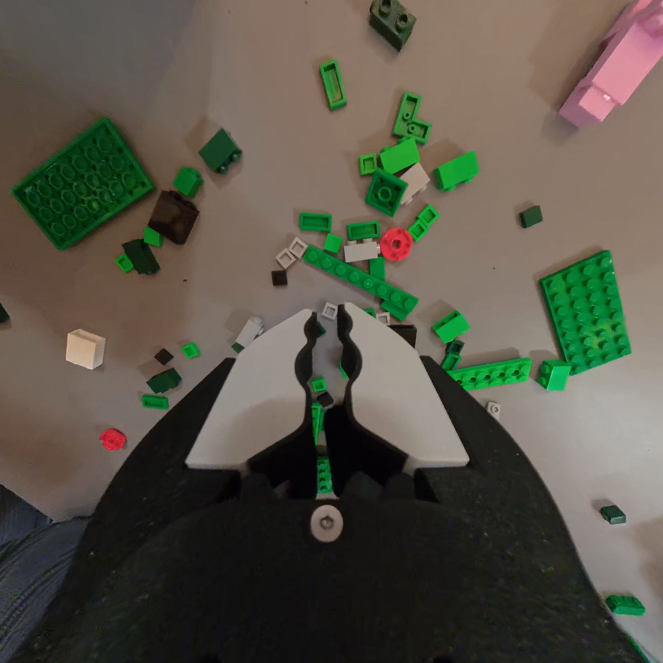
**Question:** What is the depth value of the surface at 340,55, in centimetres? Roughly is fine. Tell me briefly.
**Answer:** The surface at 340,55 lies at roughly 12 cm from the camera.

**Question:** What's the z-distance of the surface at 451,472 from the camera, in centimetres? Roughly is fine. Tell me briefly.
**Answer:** The z-distance from the camera to the surface at 451,472 is 6 cm.

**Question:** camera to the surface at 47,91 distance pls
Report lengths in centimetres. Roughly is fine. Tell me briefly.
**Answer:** Along the camera's viewing axis, the surface at 47,91 is 13 cm out.

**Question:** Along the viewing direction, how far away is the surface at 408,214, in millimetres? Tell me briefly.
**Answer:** Looking through the camera, the surface at 408,214 is about 139 mm away.

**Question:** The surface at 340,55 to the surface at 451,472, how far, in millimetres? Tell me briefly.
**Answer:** Measured in 3D, the distance from the surface at 340,55 to the surface at 451,472 is 160 mm.

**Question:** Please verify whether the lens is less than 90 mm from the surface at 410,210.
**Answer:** nope

